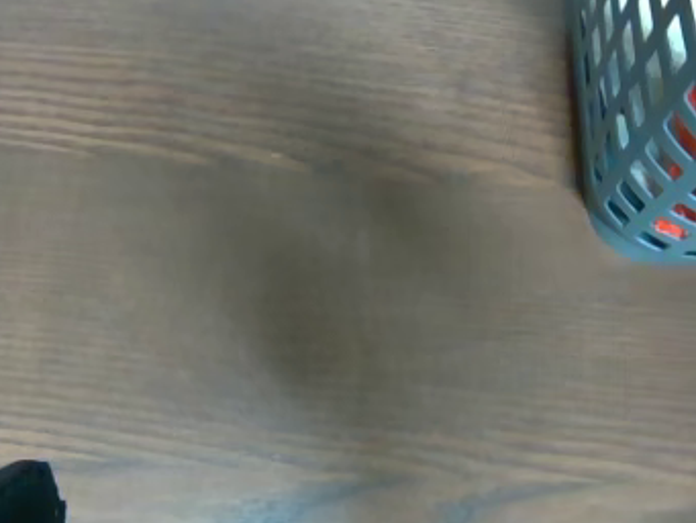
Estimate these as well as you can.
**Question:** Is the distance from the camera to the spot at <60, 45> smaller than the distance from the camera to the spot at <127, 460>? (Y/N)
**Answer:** N

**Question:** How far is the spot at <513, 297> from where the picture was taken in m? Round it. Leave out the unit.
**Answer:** 0.40

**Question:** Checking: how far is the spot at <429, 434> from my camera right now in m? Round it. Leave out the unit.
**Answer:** 0.37

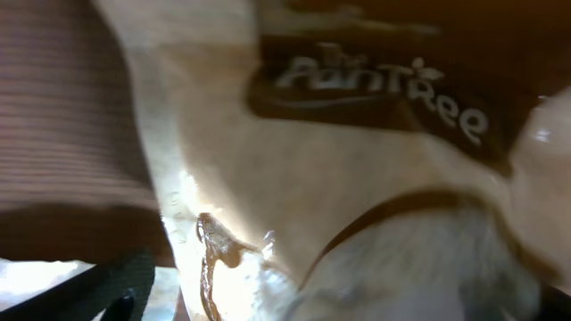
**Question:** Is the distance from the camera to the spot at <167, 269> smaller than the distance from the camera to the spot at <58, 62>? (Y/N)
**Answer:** N

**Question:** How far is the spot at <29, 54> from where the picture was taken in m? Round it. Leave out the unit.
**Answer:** 0.09

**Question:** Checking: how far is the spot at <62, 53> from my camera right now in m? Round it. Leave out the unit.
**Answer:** 0.09

